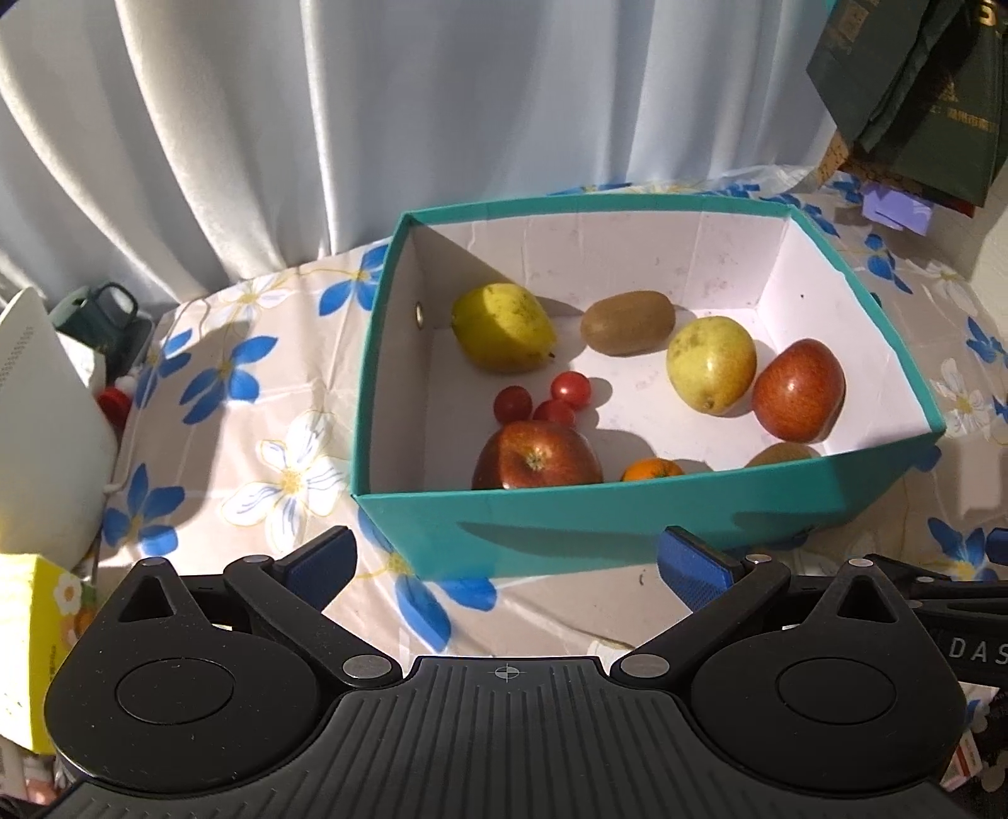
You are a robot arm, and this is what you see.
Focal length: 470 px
(1) Turn this picture upside down. Is the yellow-green pear located at [712, 364] then on the left or right of the red apple? Answer in JSON.
Solution: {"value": "left"}
(2) If the yellow-green pear located at [712, 364] were pushed directly away from the centre of the photo, which way would it move in the image, left or right? Answer in JSON.
Solution: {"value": "right"}
